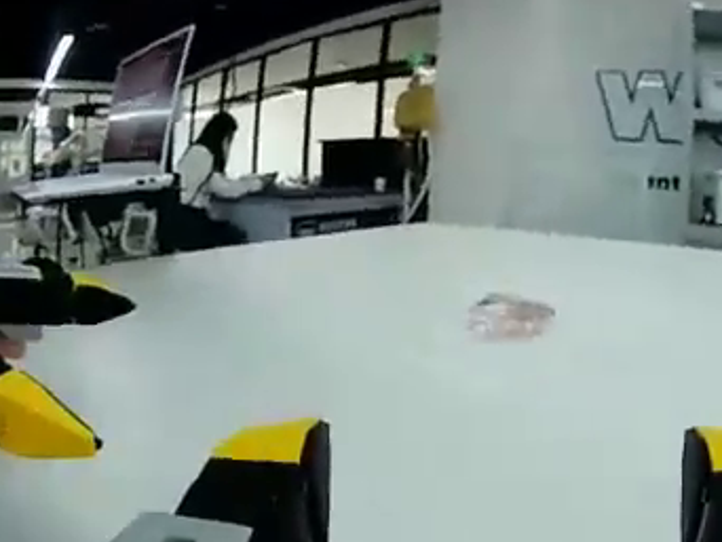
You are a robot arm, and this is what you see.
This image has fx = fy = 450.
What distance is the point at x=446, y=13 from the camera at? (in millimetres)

About 2733mm

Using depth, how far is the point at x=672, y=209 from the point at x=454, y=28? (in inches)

About 74.7in

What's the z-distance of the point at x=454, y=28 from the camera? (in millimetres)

About 2710mm

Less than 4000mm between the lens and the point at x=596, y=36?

Yes

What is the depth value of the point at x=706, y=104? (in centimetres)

About 158.4cm

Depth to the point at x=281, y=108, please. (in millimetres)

About 4909mm

